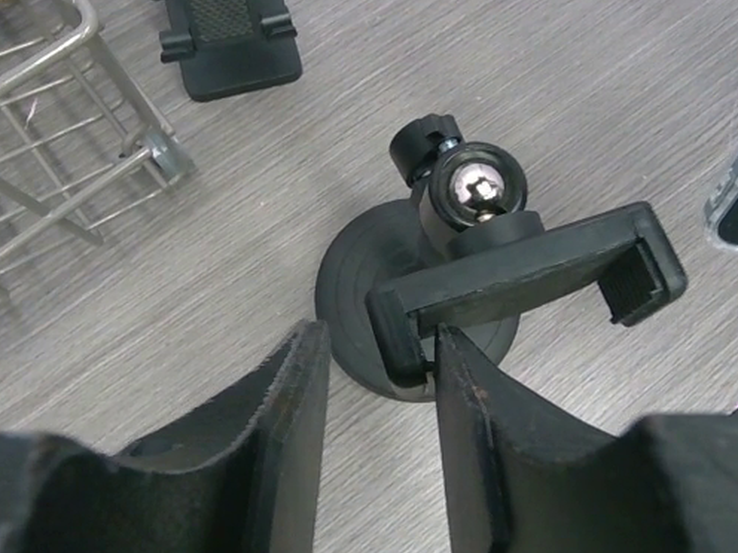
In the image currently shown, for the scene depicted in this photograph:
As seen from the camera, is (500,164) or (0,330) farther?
(0,330)

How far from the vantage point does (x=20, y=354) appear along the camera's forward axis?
0.31 meters

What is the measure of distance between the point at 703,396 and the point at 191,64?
348mm

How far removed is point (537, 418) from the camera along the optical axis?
85 millimetres

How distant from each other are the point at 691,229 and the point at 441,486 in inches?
8.21

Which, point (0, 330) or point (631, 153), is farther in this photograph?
point (631, 153)

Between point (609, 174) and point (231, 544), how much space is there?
33.8cm

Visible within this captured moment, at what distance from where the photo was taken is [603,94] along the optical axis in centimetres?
35.5

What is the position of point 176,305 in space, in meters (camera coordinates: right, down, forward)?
(-0.104, 0.016, 0.321)

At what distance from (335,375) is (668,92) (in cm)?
27.0

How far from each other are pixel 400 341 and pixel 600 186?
258 millimetres

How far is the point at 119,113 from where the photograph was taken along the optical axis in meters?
0.34

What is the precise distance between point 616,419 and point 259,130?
0.26 meters

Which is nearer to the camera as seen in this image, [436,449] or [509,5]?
[436,449]

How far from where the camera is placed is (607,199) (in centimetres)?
34.0

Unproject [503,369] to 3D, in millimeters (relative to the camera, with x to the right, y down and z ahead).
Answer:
(74, 51, 317)

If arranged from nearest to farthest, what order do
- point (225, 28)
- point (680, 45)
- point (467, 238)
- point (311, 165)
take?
point (467, 238) → point (225, 28) → point (311, 165) → point (680, 45)

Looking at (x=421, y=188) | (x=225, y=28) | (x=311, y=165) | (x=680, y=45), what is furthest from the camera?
(x=680, y=45)

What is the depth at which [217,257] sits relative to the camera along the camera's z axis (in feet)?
1.07

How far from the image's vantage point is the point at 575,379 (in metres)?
0.32

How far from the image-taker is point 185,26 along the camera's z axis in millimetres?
310

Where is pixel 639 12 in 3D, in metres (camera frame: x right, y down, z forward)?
(0.176, -0.173, 0.369)

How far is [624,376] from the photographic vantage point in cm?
31.7
